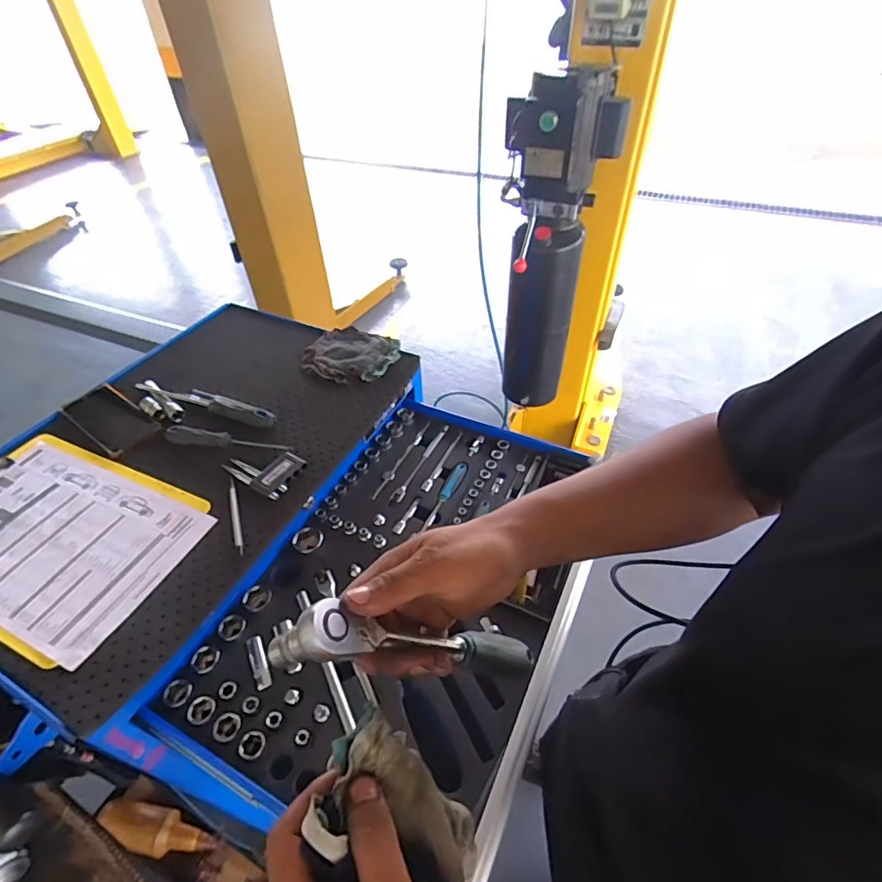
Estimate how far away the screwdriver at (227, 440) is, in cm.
73.4
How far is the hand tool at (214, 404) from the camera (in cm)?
79.4
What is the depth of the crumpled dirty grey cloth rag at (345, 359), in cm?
88.4
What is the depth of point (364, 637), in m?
0.346
